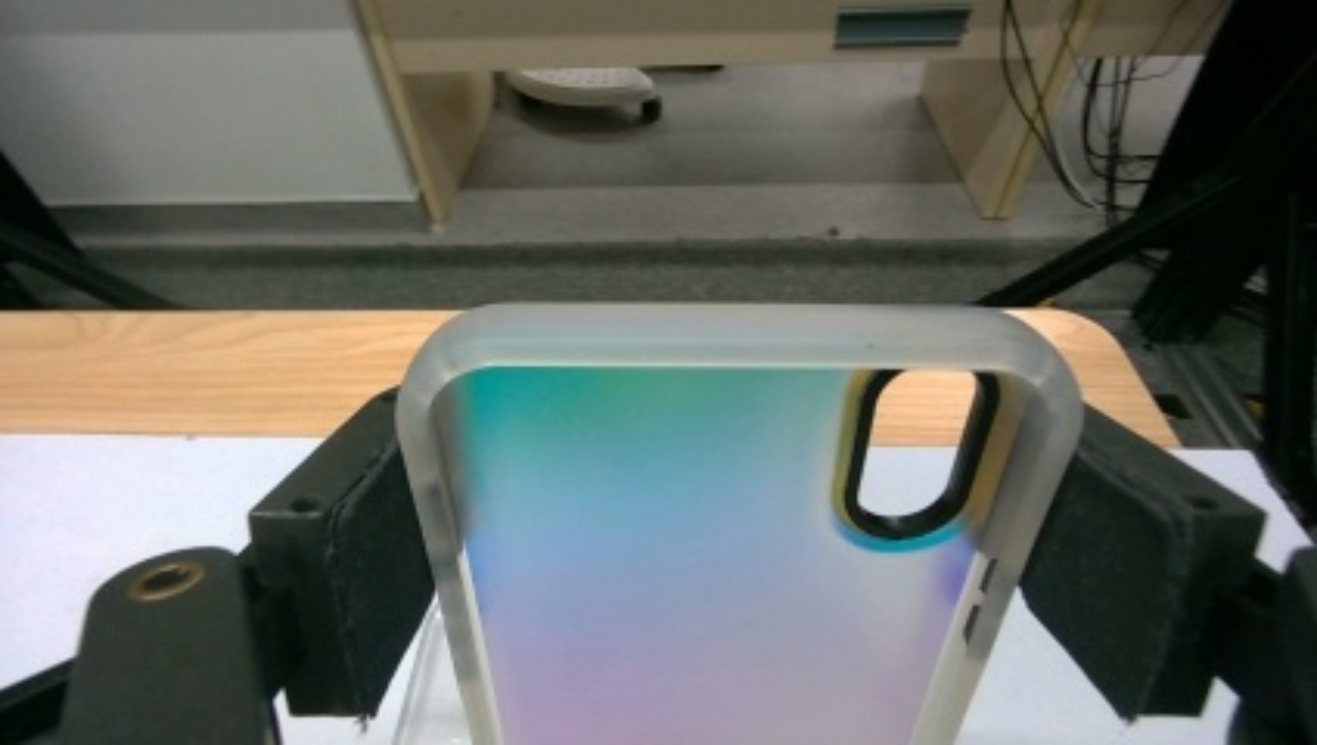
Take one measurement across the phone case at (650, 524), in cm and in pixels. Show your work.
True size ≈ 6.5 cm
Opposite edges: (423, 524), (1039, 524)
Apparent size = 1039 − 423 = 616 px
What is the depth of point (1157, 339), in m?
1.139
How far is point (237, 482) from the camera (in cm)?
25.3
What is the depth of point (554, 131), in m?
1.723
